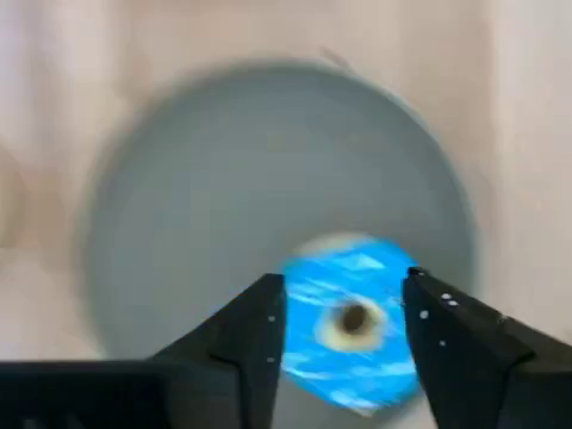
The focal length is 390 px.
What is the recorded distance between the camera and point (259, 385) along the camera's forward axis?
72mm

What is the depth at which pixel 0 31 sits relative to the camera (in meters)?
0.223

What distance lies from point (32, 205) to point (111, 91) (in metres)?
0.080

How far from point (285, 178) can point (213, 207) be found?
0.042 meters

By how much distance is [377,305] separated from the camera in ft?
0.581

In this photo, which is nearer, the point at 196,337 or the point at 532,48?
the point at 196,337

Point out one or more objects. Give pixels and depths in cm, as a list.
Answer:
- larger blue donut [346,323]: 18.4 cm
- grey plate [162,238]: 21.1 cm

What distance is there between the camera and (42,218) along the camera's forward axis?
227 mm

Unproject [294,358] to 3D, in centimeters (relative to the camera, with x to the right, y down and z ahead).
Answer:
(0.4, 6.8, 18.3)

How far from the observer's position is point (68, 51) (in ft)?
0.718

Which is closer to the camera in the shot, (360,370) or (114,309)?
(360,370)

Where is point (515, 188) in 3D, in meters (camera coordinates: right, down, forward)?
(0.118, -0.013, 0.191)

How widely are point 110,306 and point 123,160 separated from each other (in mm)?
79

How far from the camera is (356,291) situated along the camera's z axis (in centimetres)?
17.8

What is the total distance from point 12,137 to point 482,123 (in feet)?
0.847

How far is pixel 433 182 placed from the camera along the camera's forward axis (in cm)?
19.4

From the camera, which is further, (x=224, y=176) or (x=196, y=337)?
(x=224, y=176)

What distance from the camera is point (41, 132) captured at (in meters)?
0.224
